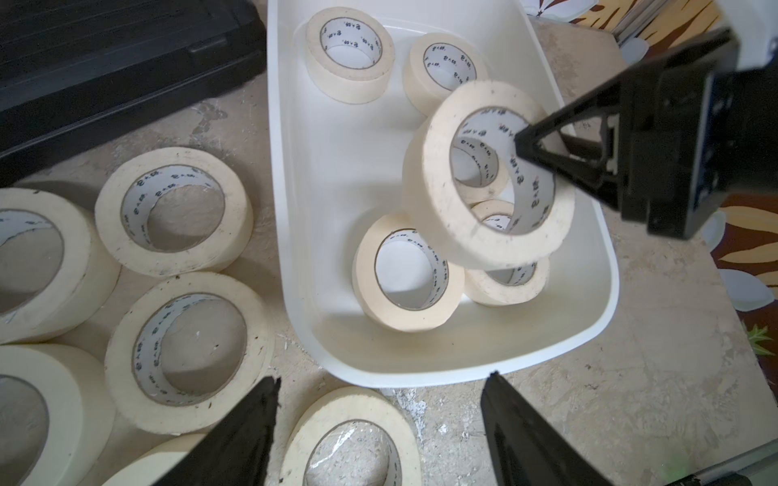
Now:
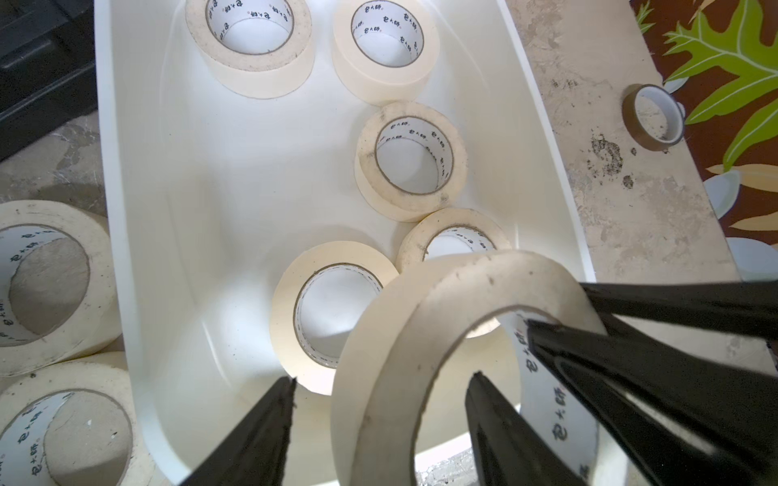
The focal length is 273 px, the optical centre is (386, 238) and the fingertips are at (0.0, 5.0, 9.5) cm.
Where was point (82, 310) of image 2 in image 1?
[217, 233]
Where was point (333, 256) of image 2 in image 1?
[404, 223]
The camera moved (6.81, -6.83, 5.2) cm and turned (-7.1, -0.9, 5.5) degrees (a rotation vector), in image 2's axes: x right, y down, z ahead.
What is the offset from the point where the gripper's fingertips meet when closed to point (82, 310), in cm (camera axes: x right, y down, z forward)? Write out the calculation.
Match in image 1: (217, 233)
Lens distortion: small
Corrected for the turn = (217, 233) rotated by (7.1, 0.9, -5.5) degrees = (221, 215)
Shift in x = 221 - 82 = 139 px
Pixels from centre = 221 - 386 = -165 px
Depth = (focal length × move right - pixels from centre × move ahead) / shift = (273 × 6.81 - (-165) × 5.2) / 139 = (1859.13 - (-858)) / 139 = 2717.13 / 139 = 19.5 cm
Right of the camera ≈ -21.8 cm
Down from the camera ≈ 4.8 cm
Offset = (right, down, depth) - fingertips = (-21.8, 4.8, 19.5) - (0.0, 5.0, 9.5) = (-21.8, -0.2, 10.0) cm
Is that point where the fingertips would close? no
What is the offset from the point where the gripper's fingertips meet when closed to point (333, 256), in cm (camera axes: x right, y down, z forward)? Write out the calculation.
Match in image 1: (404, 223)
Lens distortion: small
Corrected for the turn = (404, 223) rotated by (7.1, 0.9, -5.5) degrees = (405, 187)
Shift in x = 405 - 333 = 72 px
Pixels from centre = 405 - 386 = 19 px
Depth = (focal length × move right - pixels from centre × move ahead) / shift = (273 × 6.81 - 19 × 5.2) / 72 = (1859.13 - 98.8) / 72 = 1760.33 / 72 = 24.4 cm
Right of the camera = (x - centre x) × depth / focal length = (333 - 386) × 24.4 / 273 = -4.7 cm
Down from the camera = (y - centre y) × depth / focal length = (256 - 238) × 24.4 / 273 = 1.6 cm
Offset = (right, down, depth) - fingertips = (-4.7, 1.6, 24.4) - (0.0, 5.0, 9.5) = (-4.7, -3.4, 14.9) cm
Is that point where the fingertips would close? no
